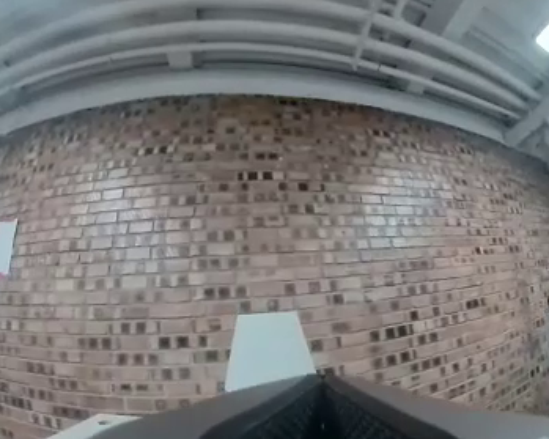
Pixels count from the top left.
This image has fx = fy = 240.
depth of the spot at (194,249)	98.3 centimetres
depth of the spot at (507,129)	161.0 centimetres
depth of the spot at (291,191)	112.9 centimetres
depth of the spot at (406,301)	93.0 centimetres
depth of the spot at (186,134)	124.1 centimetres
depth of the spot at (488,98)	157.5 centimetres
